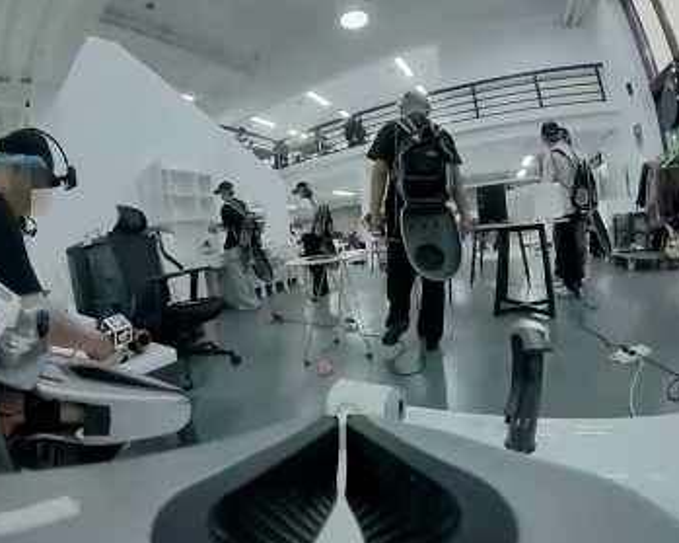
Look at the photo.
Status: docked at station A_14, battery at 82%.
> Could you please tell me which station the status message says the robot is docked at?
Station A_14
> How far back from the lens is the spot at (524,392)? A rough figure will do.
0.3 m.
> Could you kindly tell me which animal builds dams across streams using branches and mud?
Beavers build dams across streams using branches and mud.
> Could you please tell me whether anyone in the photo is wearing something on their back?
Yes, several people are.
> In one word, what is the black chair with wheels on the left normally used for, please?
Sitting
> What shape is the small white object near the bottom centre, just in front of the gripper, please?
Roughly a cylinder
